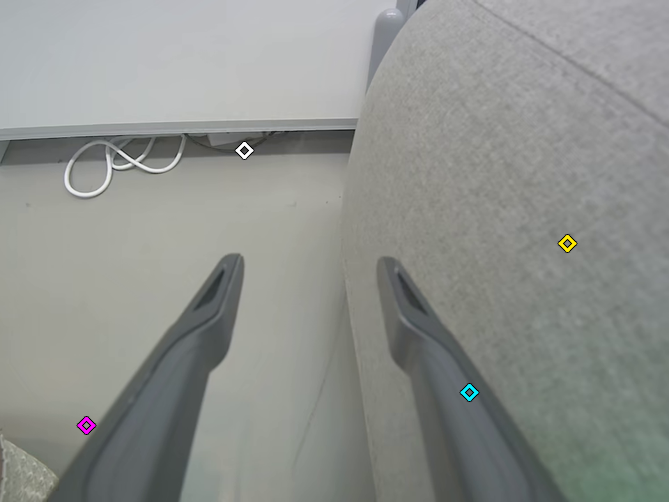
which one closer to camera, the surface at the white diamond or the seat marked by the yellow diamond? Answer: the seat marked by the yellow diamond
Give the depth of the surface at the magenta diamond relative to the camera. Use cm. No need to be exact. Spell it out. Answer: thirty-one centimetres
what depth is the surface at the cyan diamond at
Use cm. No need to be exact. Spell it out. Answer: seven centimetres
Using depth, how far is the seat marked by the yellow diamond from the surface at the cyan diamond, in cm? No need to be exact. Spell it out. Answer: five centimetres
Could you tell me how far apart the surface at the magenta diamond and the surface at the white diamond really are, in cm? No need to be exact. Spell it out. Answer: forty-eight centimetres
